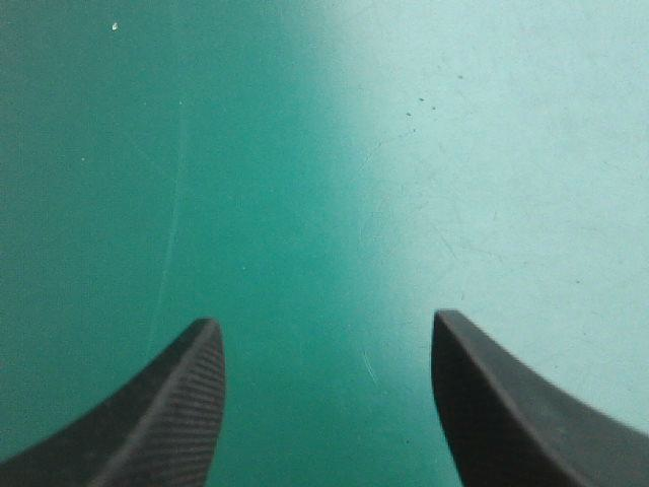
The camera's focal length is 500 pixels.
Compute the depth difference, point (x=62, y=85) minus point (x=296, y=310). Roughly is fine. Reply in plain English. -> 9 cm more distance.
Tell me: point (x=406, y=425) or point (x=48, y=221), which is nearer the camera? Reply in plain English. -> Should be point (x=406, y=425).
Which is the more distant of point (x=568, y=149) and point (x=519, y=441)? Reply in plain English. -> Point (x=568, y=149), by depth.
